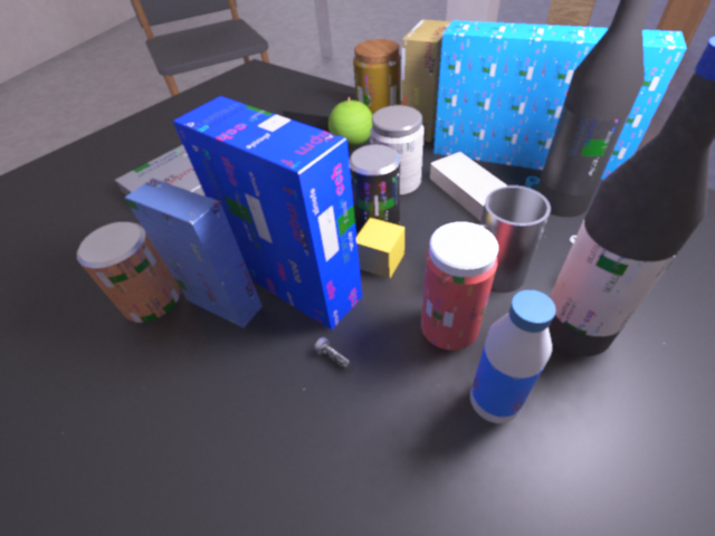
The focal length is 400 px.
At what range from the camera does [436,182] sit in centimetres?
66.3

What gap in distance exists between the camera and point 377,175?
493 mm

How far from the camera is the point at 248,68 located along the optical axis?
1.055 meters

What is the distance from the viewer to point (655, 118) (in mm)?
1877

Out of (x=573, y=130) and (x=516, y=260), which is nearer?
(x=516, y=260)

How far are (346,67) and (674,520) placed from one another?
266.6cm

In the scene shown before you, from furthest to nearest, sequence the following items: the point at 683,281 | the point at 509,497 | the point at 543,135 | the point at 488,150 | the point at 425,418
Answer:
the point at 488,150 > the point at 543,135 > the point at 683,281 > the point at 425,418 > the point at 509,497

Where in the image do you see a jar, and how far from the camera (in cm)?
(378,74), 71.5 cm

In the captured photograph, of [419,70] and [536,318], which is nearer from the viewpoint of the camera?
[536,318]

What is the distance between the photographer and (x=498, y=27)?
0.581 m

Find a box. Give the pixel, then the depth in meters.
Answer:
[422, 72], 0.667 meters

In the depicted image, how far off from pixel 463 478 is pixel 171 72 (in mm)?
1672

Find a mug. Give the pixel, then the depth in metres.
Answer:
(514, 236), 0.434 metres

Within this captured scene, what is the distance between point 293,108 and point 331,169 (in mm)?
537

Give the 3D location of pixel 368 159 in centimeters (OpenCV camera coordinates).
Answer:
(1.3, -13.7, 50.9)

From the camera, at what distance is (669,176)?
0.947 ft

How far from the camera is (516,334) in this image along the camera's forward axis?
30.7cm

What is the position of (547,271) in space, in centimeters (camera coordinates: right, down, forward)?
(24.6, 0.5, 52.2)

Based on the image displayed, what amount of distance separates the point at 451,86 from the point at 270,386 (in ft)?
1.686

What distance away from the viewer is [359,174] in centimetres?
49.9
